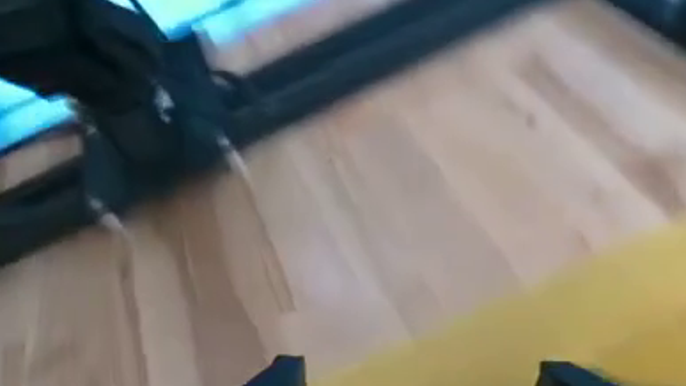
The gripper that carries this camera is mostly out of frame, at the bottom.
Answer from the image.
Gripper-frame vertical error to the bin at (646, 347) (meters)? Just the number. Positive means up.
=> -0.071
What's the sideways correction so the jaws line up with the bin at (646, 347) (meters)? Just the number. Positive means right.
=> 0.118
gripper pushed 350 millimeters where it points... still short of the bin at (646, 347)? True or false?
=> False
